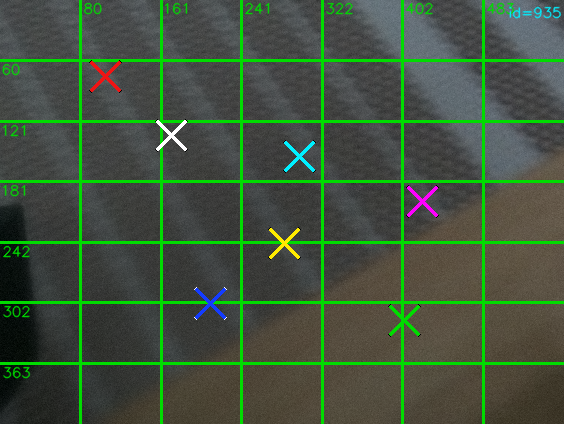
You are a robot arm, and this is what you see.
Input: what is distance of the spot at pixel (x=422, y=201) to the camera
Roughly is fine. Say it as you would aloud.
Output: Five inches
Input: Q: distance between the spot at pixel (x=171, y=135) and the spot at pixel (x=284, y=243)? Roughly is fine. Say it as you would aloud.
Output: One inch
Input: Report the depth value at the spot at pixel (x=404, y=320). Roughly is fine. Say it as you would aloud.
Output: Four inches
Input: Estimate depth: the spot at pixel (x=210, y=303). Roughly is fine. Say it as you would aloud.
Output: Four inches
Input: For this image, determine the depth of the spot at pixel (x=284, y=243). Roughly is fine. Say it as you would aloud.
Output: Four inches
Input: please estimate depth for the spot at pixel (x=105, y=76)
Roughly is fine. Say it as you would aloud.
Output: Five inches
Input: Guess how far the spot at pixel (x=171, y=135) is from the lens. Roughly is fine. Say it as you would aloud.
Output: Five inches
